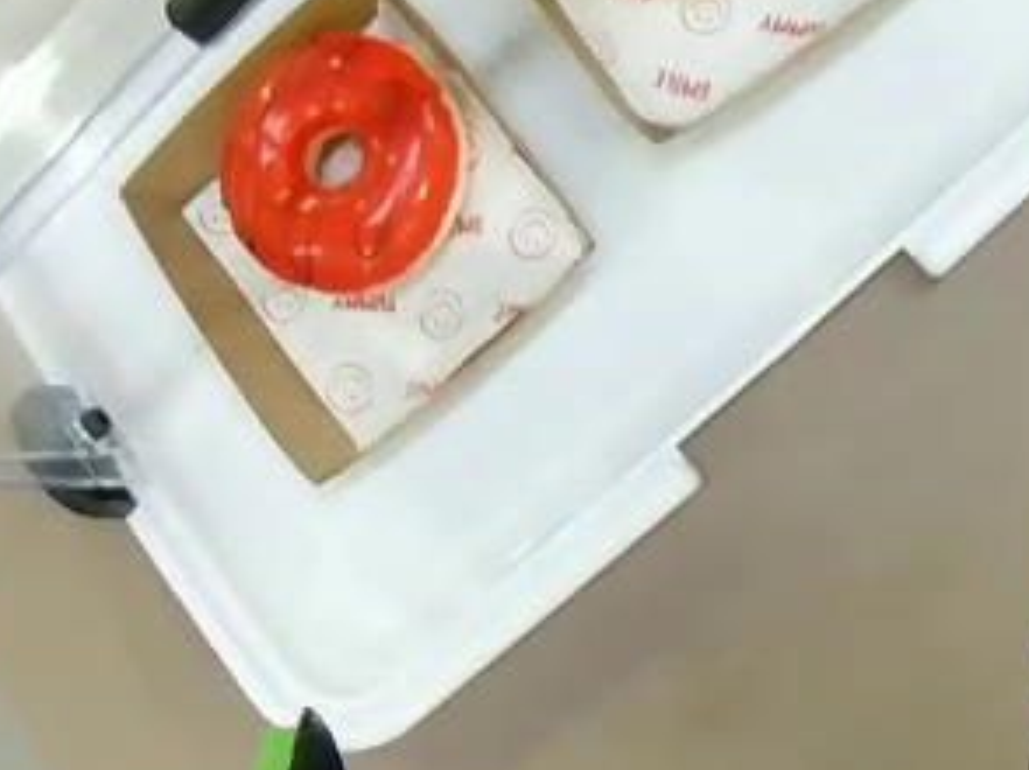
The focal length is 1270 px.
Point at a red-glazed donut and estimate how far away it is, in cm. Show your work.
Location: (351, 99)
Edge pixels: (303, 286), (384, 44)
Apparent size = √((384 − 303)² + (286 − 44)²) = 255 px
True size ≈ 8.9 cm
Depth = focal length × true size ÷ apparent size = 1270 × 8.9 ÷ 255 = 44.3 cm
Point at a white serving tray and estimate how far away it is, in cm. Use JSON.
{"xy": [351, 600], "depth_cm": 45.3}
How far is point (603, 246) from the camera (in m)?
0.437
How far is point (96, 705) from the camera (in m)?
0.489
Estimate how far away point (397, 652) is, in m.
0.439
